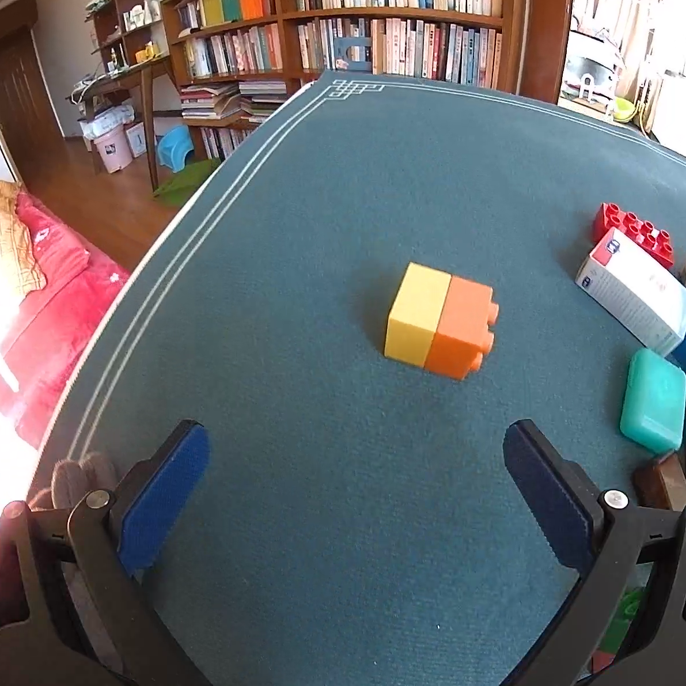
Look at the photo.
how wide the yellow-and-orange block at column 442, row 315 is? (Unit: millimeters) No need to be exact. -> About 43 mm across.
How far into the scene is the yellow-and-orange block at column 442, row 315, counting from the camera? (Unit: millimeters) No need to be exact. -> About 141 mm from the camera.
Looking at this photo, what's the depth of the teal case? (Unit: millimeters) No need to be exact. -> It's 126 mm away.
